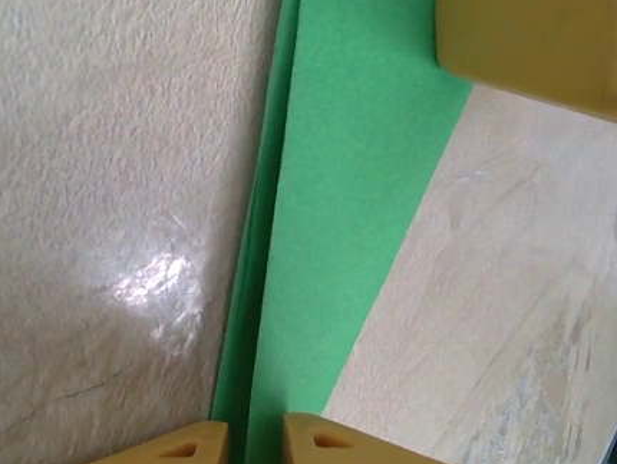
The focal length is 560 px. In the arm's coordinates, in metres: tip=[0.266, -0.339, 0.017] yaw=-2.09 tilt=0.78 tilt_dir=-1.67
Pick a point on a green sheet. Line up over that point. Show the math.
Green sheet: pixel (360, 112)
Going straight down, the gripper lands at: (249, 439)
Gap right in the picture ≈ 0.025 m
Gap up in the picture ≈ 0.055 m
Picture right, in the arm's axes = (cos(yaw), sin(yaw)) = (cos(-2.09), sin(-2.09)) = (-0.496, -0.868)
Picture up, in the arm's axes = (-sin(yaw), cos(yaw)) = (0.868, -0.496)
Move = gap right × picture right + gap up × picture up = 0.025 × (-0.496, -0.868) + 0.055 × (0.868, -0.496) = (0.035, -0.049) m
Goal = tip + move = (0.266, -0.339) + (0.035, -0.049) = (0.301, -0.388) m
Distance to move = √(0.035² + (-0.049)²) = 0.060 m
Lined up before the move (within 0.02 m)? 0.060 ≥ 0.02, so no
